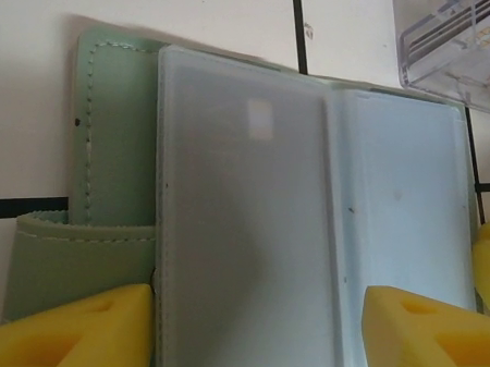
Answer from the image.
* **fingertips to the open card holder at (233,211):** 2.3 centimetres.
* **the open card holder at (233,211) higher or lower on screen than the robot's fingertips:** Higher.
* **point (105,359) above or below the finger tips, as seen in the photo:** Below.
